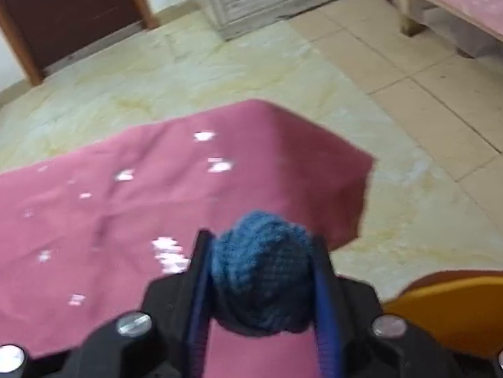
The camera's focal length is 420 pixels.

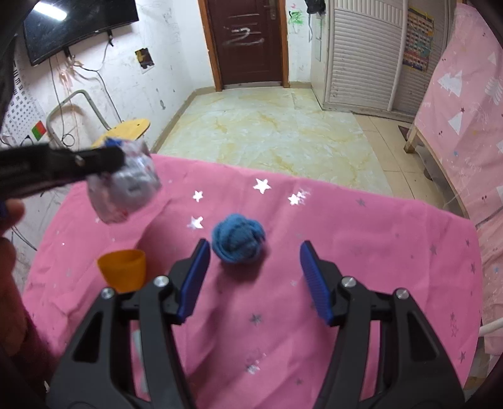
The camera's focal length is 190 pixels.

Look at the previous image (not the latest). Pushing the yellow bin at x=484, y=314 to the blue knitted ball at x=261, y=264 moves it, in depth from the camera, closer
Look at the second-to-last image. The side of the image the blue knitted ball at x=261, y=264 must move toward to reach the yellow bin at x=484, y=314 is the right.
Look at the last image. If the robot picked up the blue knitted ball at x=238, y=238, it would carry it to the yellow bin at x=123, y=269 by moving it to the left in the frame.
